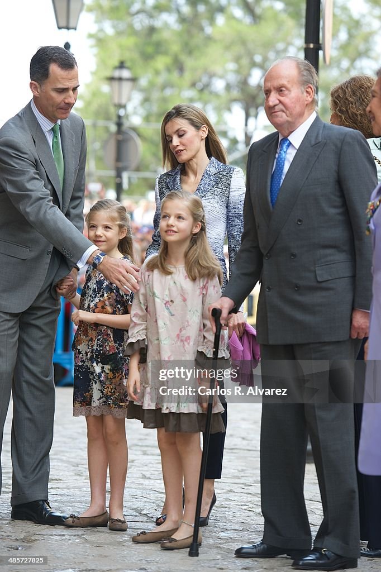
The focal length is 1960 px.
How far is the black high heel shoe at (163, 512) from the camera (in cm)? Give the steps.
Edges: (183, 487), (155, 525)
Physical span parallel to the image plane ≈ 23.4 cm
Span in the image = √((183 − 155)² + (525 − 487)²) = 47 px
Depth = focal length × physical span ÷ span in the image = 1960 × 23.4 ÷ 47 = 975.8 cm
